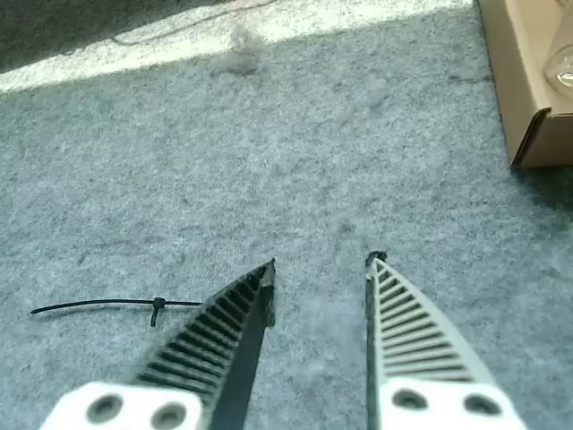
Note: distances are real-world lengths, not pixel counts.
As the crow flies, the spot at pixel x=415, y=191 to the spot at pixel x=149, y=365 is 0.152 m.
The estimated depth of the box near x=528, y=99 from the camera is 0.164 m.
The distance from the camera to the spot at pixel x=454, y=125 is 0.209 m.
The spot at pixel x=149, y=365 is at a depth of 0.087 m.
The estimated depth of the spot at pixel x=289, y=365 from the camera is 0.177 m.
